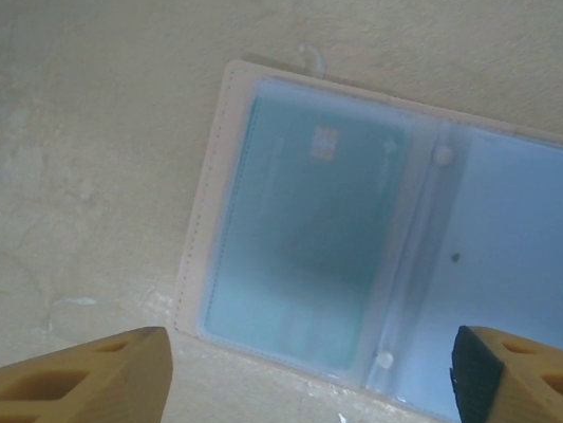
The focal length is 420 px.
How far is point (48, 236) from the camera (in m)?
0.171
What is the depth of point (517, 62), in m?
0.138
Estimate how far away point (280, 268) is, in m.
0.150
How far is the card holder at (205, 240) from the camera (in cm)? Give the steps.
Actual size ≈ 10.3 cm
Edge pixels: (390, 400), (456, 112)
Apparent size = √((456 − 390)² + (400 − 112)²) = 295 px
Distance = focal length × actual size / apparent size = 420 × 10.3 / 295 = 14.7 cm
